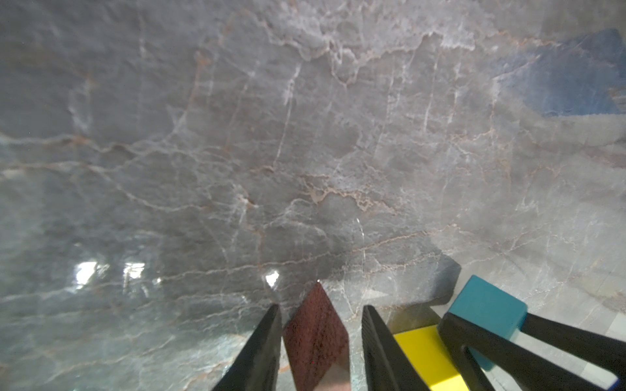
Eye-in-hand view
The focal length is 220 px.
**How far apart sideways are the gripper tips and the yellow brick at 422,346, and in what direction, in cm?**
5.9 cm right.

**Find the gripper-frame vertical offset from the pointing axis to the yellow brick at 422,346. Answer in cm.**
4.0 cm down.

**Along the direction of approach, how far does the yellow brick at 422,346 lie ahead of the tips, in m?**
About 0.011 m.

